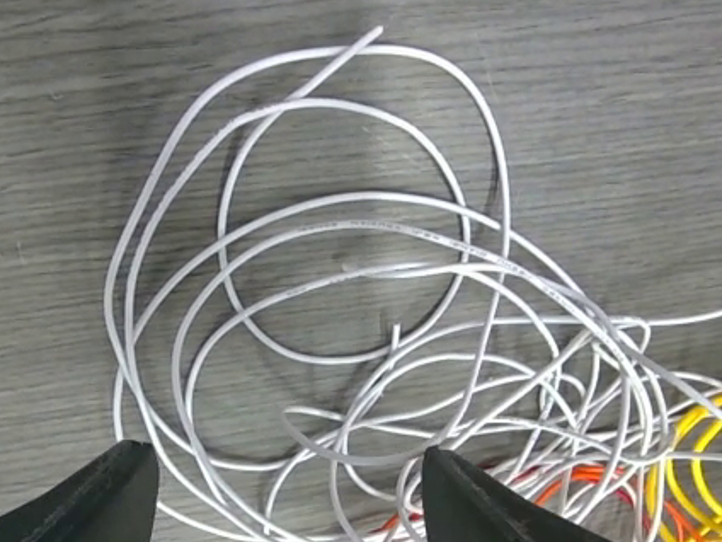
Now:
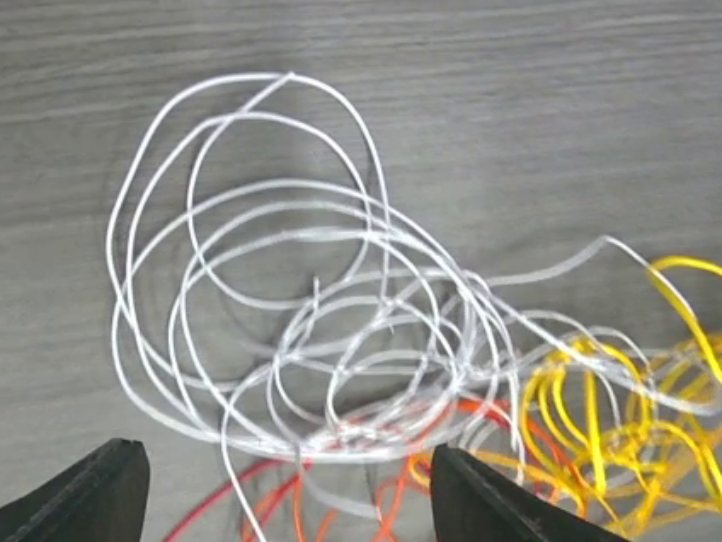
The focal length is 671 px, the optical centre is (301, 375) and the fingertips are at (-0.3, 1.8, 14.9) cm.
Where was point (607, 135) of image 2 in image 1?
out of view
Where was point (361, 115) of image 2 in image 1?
[482, 91]
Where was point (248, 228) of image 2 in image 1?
[301, 261]
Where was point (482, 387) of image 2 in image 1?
[605, 456]
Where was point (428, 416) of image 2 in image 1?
[531, 493]
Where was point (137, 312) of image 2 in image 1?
[141, 375]
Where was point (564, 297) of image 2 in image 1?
[717, 335]
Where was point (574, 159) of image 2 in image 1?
out of view
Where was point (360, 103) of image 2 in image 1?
[480, 74]
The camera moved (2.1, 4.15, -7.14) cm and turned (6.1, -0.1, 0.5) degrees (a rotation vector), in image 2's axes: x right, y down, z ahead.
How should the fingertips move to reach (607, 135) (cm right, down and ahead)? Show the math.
Match in image 1: out of view, so can't triangulate
Depth by eye ≈ 25.8 cm
Right of the camera ≈ 11.9 cm
Down from the camera ≈ -9.3 cm
From the fingertips = (right, down, depth) - fingertips = (11.9, -9.3, 25.8) - (-0.3, 1.8, 14.9) = (12.2, -11.1, 10.9) cm
If I closed now, would that point be between the fingertips? no
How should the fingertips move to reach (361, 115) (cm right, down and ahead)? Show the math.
Match in image 1: (482, 91)
Lens distortion: small
Without the rotation = (482, 91) rotated by (-6.1, 0.1, -0.5) degrees = (474, 170)
Parallax in x = 474 - 361 = 113 px
Pixels from centre = 474 - 301 = 173 px
Depth = (focal length * move right - pixels from centre * move ahead) / parallax = (671 * 2.1 - 173 * (-7.14)) / 113 = (1409.1 - (-1235.22)) / 113 = 2644.32 / 113 = 23.4 cm
Right of the camera = (x - centre x) * depth / focal length = (361 - 301) * 23.4 / 671 = 2.1 cm
Down from the camera = (y - centre y) * depth / focal length = (115 - 375) * 23.4 / 671 = -9.1 cm
From the fingertips = (right, down, depth) - fingertips = (2.1, -9.1, 23.4) - (-0.3, 1.8, 14.9) = (2.4, -10.9, 8.5) cm
If I closed now, would that point be between the fingertips? no
